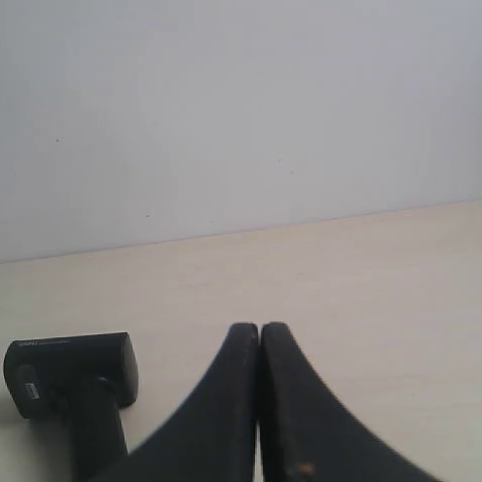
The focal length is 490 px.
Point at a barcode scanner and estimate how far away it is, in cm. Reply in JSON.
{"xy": [78, 381], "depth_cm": 38.8}
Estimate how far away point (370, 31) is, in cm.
60.8
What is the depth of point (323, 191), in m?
0.701
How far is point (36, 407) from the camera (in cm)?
40.2
